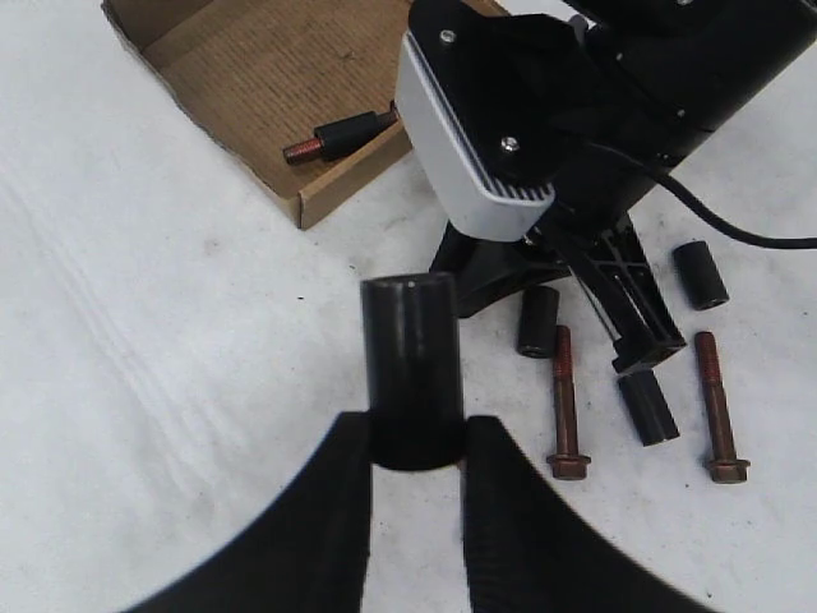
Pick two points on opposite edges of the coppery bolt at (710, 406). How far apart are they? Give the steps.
Physical size ≈ 6.6 cm
Edge pixels: (695, 351), (733, 483)
Size in the image = √((733 - 695)² + (483 - 351)²) = 137 px
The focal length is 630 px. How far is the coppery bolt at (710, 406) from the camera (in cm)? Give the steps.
Depth = focal length · physical size / size in the image = 630 · 6.6 / 137 = 30.4 cm
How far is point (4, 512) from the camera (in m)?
0.27
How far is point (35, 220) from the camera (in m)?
0.31
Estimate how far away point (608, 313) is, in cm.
22.2
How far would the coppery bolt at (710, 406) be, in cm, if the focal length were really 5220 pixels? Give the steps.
Depth = focal length · physical size / size in the image = 5220 · 6.6 / 137 = 251.5 cm
